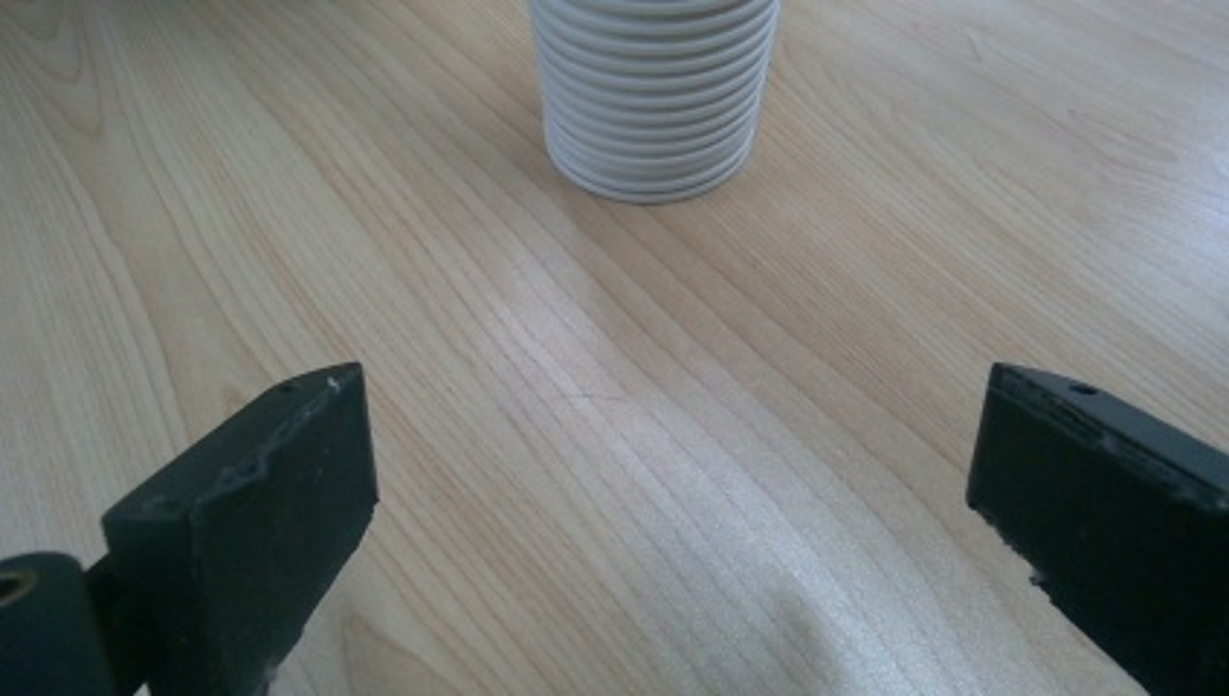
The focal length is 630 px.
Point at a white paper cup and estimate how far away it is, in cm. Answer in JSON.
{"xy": [650, 65], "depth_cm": 16.4}
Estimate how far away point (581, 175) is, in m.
0.205
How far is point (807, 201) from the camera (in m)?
0.204
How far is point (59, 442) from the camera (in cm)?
16.5
